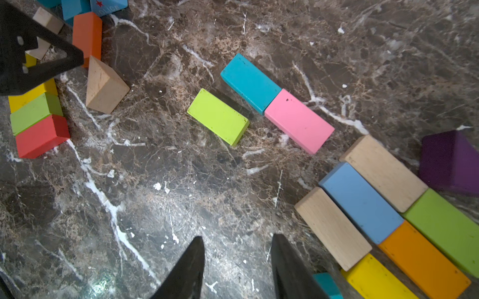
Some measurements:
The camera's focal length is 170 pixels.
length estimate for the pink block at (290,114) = 0.060 meters.
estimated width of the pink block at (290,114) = 0.030 meters.
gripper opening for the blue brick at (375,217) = 0.030 meters.
